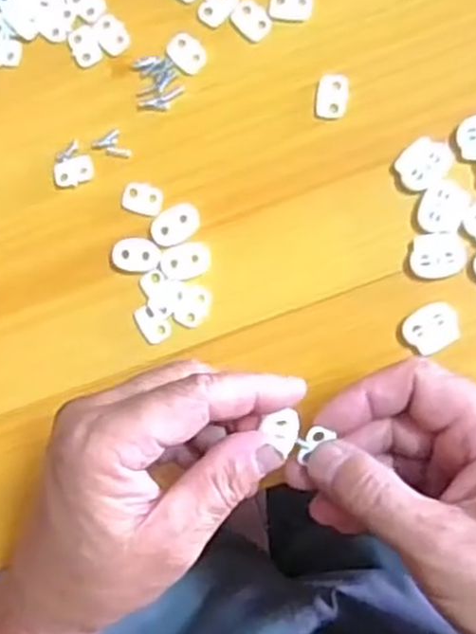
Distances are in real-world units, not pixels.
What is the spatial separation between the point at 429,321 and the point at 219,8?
0.177 m

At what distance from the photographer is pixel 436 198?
351 mm

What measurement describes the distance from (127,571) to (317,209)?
0.187 m

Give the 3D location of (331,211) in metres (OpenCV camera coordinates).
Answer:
(0.042, -0.047, 0.360)

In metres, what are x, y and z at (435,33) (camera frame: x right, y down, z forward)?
(0.087, -0.124, 0.361)

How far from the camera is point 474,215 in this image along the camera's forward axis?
348 mm

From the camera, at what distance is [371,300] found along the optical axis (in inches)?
13.92

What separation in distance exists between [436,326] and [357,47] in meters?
0.132

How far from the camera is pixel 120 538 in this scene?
0.267m

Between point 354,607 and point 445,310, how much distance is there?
17.2 centimetres

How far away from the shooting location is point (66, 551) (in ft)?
0.877

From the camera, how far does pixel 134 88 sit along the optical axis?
0.374 metres

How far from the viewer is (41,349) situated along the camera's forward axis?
36.7 cm

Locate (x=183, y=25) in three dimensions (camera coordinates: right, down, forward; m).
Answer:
(-0.027, -0.137, 0.374)

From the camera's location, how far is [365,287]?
354mm

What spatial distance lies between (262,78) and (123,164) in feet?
0.249

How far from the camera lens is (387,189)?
35.6cm

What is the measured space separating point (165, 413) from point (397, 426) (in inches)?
3.98
